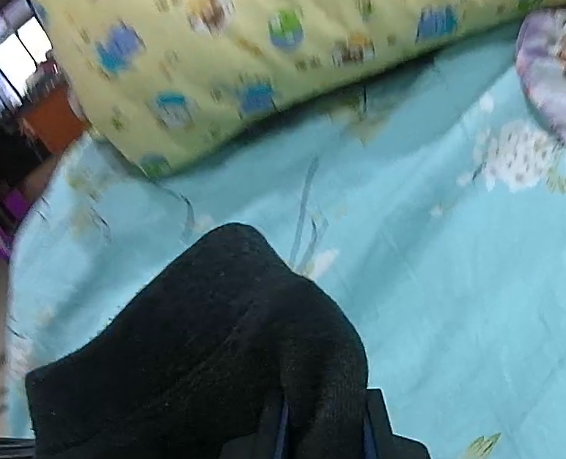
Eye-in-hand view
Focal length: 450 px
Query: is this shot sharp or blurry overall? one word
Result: Blurry
Query: Work out how far the point at 216,345 is from pixel 247,371. A rough figure will do.
Result: The real-world distance between the point at 216,345 and pixel 247,371 is approximately 1 cm.
Query: Report the depth value at pixel 499,30. A rough figure will do.
Result: By my estimate, pixel 499,30 is 29 cm from the camera.
Query: What's the range from the camera to the point at 216,345? A rough figure will do.
Result: Looking through the camera, the point at 216,345 is about 12 cm away.
Query: Depth check: which is nearer the camera, pixel 364,184 or pixel 247,371?
Result: Weighing pixel 364,184 against pixel 247,371 for camera distance, the nearer is pixel 247,371.
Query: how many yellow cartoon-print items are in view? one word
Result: One
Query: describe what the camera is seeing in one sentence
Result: A dark piece of fabric is bunched up in front of a light blue floral sheet, with a yellow cartoon-print pillow or cushion behind it.
